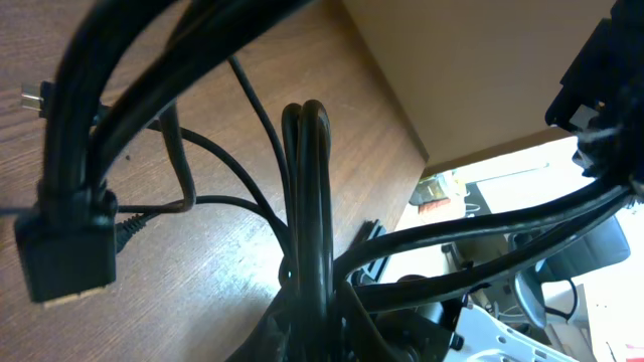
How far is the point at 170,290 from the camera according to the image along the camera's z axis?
0.973ft

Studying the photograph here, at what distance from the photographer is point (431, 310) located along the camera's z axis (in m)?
0.296

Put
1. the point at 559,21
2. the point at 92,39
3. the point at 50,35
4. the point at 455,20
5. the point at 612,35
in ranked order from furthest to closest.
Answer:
the point at 455,20 → the point at 559,21 → the point at 50,35 → the point at 612,35 → the point at 92,39

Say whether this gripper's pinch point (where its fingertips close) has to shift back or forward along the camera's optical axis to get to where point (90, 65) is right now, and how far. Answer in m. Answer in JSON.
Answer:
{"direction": "back", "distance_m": 0.033}

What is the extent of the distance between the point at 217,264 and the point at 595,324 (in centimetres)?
314.5

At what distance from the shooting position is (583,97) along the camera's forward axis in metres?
0.142

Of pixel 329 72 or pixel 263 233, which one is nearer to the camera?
pixel 263 233

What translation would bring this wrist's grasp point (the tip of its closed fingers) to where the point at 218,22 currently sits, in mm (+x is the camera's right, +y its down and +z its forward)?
(-17, -62, -38)

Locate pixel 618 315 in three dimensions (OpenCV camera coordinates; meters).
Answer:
(2.141, 0.968, 2.345)

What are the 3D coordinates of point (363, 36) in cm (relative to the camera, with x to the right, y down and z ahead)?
(9.5, -33.4, 75.1)

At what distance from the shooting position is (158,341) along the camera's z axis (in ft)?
0.910

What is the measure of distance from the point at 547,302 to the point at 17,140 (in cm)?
329.1

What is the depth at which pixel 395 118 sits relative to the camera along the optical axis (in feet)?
2.442

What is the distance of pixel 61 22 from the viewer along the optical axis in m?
0.297

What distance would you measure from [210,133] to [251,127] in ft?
0.199

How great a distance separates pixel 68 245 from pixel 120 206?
24.2 centimetres

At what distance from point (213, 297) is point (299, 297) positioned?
0.897 ft

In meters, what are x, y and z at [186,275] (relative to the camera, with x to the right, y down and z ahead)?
(-0.130, 0.089, 0.311)

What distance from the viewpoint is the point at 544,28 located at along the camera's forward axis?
58.5 centimetres

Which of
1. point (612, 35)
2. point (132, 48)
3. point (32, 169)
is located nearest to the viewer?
point (612, 35)

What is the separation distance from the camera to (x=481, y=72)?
673mm

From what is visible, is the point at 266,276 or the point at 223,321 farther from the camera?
the point at 266,276

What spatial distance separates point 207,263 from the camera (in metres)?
0.330

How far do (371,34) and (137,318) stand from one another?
0.702m

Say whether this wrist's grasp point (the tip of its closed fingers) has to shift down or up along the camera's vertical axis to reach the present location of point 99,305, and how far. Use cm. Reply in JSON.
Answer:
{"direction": "down", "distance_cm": 6.4}

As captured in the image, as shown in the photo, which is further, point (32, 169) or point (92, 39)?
point (32, 169)

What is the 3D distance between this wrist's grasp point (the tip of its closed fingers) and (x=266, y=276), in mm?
297
